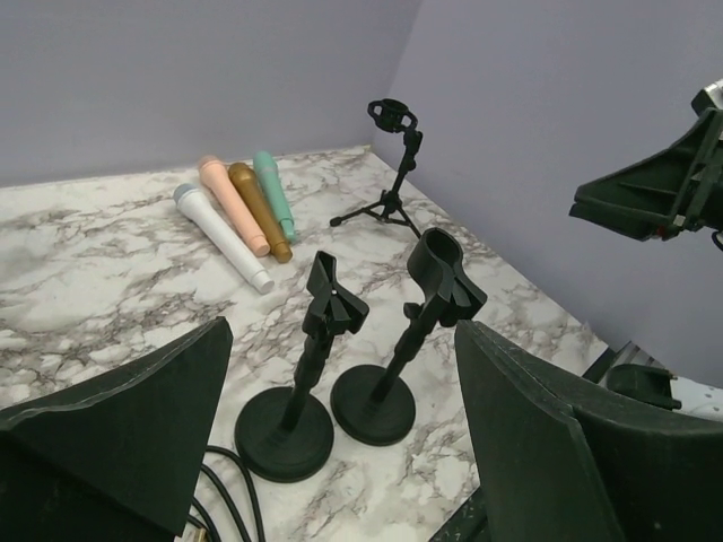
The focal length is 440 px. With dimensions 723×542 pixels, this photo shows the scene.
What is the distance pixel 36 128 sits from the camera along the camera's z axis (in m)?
0.62

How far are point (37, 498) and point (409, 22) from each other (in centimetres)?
106.9

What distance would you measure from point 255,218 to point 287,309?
187mm

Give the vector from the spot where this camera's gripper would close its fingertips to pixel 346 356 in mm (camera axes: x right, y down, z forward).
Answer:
(-19, 90, 457)

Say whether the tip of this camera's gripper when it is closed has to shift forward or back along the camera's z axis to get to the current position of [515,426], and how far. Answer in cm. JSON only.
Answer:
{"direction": "back", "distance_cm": 5.5}

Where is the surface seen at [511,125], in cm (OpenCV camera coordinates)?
(29.2, -29.9, 87.5)

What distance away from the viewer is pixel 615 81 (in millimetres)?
733

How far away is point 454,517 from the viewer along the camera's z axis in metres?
0.49

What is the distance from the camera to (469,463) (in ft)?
1.78

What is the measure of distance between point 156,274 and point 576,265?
74.8cm

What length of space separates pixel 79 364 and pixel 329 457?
0.29 meters

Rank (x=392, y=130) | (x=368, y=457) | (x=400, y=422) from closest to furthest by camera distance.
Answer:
(x=368, y=457), (x=400, y=422), (x=392, y=130)

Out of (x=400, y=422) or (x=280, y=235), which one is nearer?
(x=400, y=422)

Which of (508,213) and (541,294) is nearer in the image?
(541,294)

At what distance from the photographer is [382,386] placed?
52.8cm

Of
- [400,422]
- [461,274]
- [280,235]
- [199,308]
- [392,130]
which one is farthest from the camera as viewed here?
[392,130]

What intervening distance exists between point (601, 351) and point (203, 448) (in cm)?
82.8

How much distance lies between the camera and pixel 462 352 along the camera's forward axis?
0.14 meters

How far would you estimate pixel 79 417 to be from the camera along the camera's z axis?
0.07 metres

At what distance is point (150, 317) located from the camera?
55.2cm

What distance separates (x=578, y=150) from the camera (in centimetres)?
80.1

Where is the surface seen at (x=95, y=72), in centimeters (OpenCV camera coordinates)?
(-38.3, -29.0, 62.3)

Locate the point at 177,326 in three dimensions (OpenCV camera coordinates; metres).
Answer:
(-0.235, 0.063, 0.554)

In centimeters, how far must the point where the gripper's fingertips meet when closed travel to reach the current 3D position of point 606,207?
35.1

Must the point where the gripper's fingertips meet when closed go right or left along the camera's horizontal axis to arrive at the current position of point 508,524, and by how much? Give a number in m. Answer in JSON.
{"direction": "right", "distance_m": 0.039}

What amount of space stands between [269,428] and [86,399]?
0.42 m
